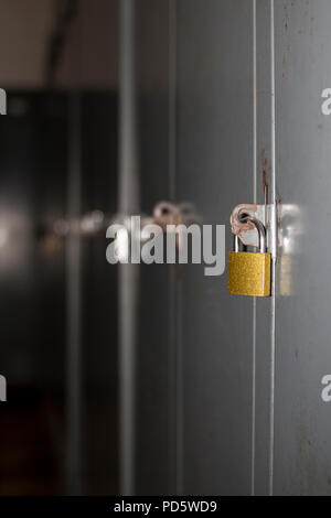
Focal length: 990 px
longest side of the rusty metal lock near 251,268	5.8 cm
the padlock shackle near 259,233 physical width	2.4 cm
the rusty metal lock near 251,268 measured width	3.2 cm
